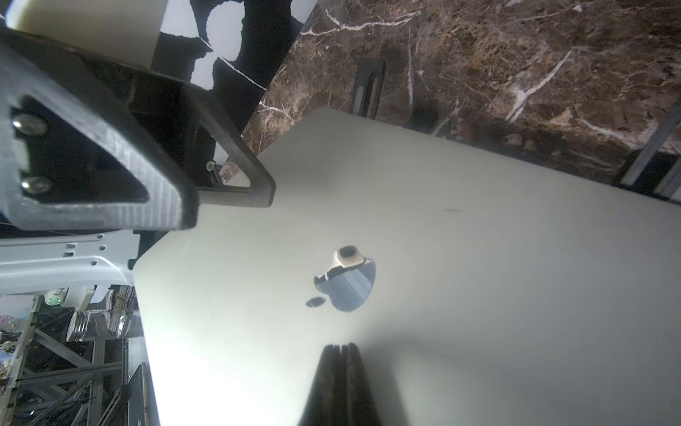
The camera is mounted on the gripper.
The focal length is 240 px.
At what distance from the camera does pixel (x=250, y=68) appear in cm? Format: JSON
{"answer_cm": 53.3}
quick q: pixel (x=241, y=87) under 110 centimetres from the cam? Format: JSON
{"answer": true}
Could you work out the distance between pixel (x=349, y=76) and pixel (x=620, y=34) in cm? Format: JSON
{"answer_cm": 29.0}
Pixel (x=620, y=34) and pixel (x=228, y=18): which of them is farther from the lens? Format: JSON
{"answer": "pixel (x=228, y=18)"}
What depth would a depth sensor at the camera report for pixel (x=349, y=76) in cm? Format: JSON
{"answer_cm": 38.0}
